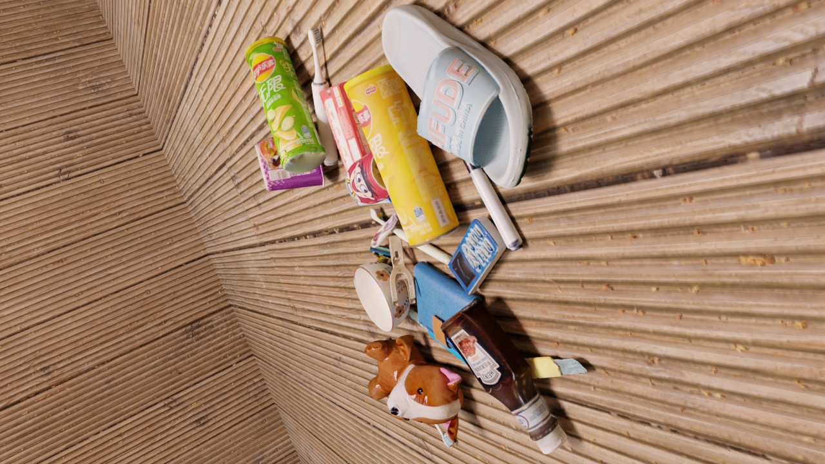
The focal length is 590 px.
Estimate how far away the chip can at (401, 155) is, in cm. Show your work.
Edge pixels: (367, 71), (437, 237)
True size across the line of sight ≈ 21.9 cm
Apparent size = √((437 − 367)² + (237 − 71)²) = 180 px
Depth = focal length × true size ÷ apparent size = 590 × 21.9 ÷ 180 = 71.8 cm
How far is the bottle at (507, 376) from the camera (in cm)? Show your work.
Edge pixels: (454, 314), (562, 443)
True size across the line of sight ≈ 20.4 cm
Apparent size = √((562 − 454)² + (443 − 314)²) = 168 px
Depth = focal length × true size ÷ apparent size = 590 × 20.4 ÷ 168 = 71.6 cm
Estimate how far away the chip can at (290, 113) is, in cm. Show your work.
Edge pixels: (263, 37), (307, 171)
True size across the line of sight ≈ 22.3 cm
Apparent size = √((307 − 263)² + (171 − 37)²) = 141 px
Depth = focal length × true size ÷ apparent size = 590 × 22.3 ÷ 141 = 93.3 cm
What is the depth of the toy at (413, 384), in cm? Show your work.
Edge pixels: (365, 348), (458, 426)
True size across the line of sight ≈ 19.4 cm
Apparent size = √((458 − 365)² + (426 − 348)²) = 121 px
Depth = focal length × true size ÷ apparent size = 590 × 19.4 ÷ 121 = 94.6 cm
